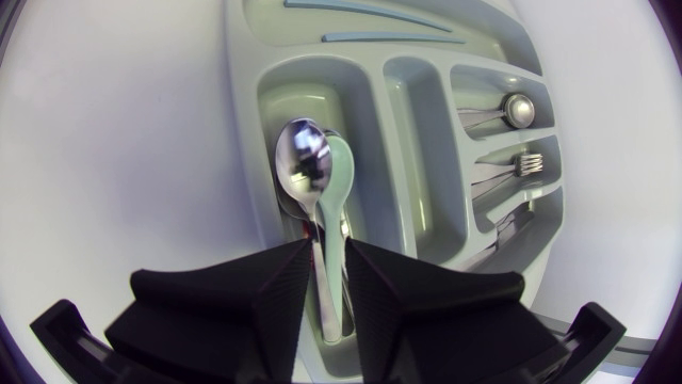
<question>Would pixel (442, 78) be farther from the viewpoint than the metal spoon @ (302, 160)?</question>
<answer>yes</answer>
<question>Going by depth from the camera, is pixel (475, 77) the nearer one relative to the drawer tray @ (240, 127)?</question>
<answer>no</answer>
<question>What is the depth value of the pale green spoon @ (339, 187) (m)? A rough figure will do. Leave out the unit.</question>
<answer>0.12</answer>
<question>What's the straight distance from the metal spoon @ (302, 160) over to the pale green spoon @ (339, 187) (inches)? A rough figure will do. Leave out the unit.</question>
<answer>1</answer>
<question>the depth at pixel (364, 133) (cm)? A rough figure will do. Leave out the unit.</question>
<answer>13</answer>
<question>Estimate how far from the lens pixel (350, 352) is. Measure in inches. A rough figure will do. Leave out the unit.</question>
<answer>5</answer>
